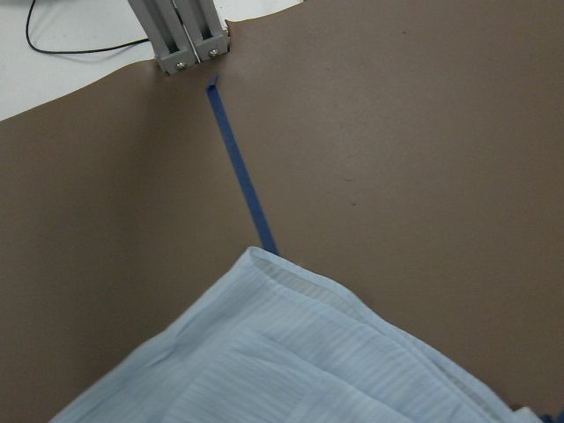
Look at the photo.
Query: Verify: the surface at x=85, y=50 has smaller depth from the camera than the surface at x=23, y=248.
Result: No.
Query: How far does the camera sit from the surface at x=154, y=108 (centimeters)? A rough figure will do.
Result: 38 cm.
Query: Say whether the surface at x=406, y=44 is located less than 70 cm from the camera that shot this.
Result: Yes.
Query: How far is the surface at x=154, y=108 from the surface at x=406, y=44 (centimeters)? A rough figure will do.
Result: 24 cm.
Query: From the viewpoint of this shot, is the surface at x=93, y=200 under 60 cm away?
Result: Yes.
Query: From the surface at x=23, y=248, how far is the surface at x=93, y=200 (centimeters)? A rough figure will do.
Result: 7 cm.
